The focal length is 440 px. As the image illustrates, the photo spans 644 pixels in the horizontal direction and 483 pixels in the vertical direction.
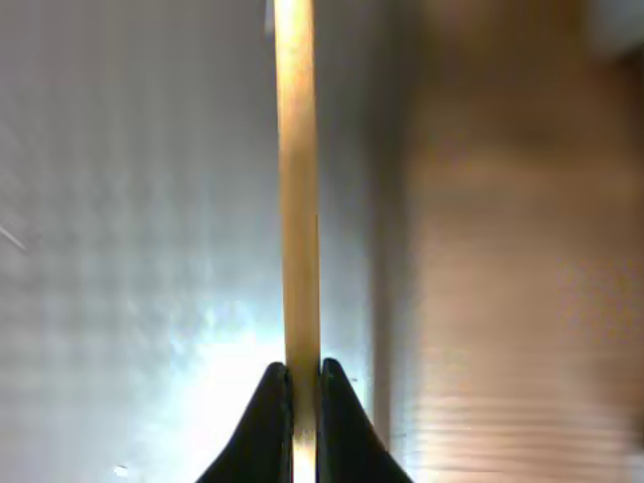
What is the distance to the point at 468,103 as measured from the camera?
169mm

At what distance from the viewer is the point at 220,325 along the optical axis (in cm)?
18.2

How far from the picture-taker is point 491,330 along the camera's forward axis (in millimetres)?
178

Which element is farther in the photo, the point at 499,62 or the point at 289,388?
the point at 499,62

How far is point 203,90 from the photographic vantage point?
17.3 centimetres

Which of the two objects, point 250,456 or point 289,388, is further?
point 289,388

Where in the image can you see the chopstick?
[297, 188]

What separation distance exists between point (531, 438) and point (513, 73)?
14.5 cm

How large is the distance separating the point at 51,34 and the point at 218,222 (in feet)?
0.35

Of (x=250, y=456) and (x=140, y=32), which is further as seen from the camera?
(x=140, y=32)

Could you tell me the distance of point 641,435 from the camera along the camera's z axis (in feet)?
0.58

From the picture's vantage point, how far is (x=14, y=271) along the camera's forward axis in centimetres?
18.6

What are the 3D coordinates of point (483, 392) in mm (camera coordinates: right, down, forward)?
(65, 61, 181)

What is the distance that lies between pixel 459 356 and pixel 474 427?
0.03 m

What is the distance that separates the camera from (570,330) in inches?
6.94

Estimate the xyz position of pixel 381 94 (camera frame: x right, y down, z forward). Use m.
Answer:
(0.023, -0.057, 0.169)

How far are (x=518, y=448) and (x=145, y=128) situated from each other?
20.2 cm

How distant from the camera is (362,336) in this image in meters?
0.18
